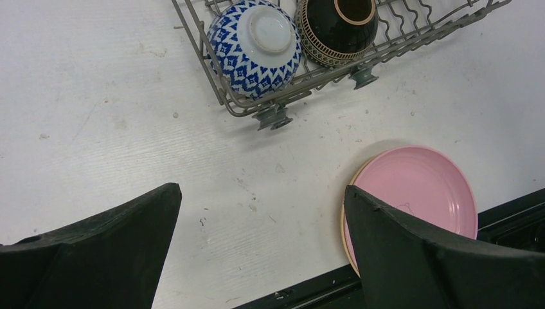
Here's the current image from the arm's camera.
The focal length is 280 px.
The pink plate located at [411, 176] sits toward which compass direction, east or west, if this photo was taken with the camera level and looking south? west
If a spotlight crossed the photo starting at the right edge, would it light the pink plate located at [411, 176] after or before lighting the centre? before
